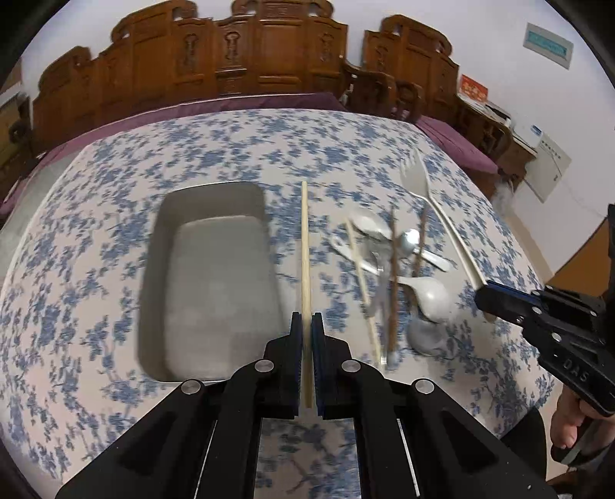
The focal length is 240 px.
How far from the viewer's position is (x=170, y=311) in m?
0.210

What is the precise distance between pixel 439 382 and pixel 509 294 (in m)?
0.134

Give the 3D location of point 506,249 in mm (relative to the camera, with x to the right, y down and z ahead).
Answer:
(387, -23, 339)

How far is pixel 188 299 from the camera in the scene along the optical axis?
0.221 meters

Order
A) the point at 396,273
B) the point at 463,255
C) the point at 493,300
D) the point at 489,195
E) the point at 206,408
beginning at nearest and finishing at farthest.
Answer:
1. the point at 206,408
2. the point at 493,300
3. the point at 463,255
4. the point at 396,273
5. the point at 489,195

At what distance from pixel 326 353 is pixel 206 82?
4.366ft

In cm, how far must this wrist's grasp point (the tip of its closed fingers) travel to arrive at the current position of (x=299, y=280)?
12.3

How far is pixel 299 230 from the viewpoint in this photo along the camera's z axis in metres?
0.293

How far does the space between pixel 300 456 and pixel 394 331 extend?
0.152 metres

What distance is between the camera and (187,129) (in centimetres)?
45.1

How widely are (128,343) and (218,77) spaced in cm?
125.3

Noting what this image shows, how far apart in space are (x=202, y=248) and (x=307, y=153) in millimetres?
271

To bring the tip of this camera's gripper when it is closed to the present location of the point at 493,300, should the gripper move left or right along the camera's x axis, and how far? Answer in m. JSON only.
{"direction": "right", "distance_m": 0.126}

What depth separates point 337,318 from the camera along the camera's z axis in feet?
0.762

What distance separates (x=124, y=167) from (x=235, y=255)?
0.365m

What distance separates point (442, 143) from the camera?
80.7cm

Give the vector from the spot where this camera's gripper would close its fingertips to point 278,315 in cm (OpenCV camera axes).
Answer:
(-2.7, 1.8, 9.4)

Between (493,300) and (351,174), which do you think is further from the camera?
(351,174)

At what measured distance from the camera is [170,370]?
0.578 feet

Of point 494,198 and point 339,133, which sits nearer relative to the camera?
point 339,133

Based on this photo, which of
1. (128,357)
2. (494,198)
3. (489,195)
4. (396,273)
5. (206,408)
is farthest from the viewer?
(494,198)

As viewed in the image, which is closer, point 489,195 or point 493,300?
point 493,300

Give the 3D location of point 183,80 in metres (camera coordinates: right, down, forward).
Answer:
(-0.632, -0.926, 0.820)

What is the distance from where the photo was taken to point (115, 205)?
286 millimetres

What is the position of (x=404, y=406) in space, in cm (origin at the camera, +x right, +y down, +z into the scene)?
(3.4, 5.0, 6.5)

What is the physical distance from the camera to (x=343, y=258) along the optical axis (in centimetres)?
27.7

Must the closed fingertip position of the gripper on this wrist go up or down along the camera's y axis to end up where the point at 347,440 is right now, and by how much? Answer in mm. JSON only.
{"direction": "down", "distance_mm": 123}
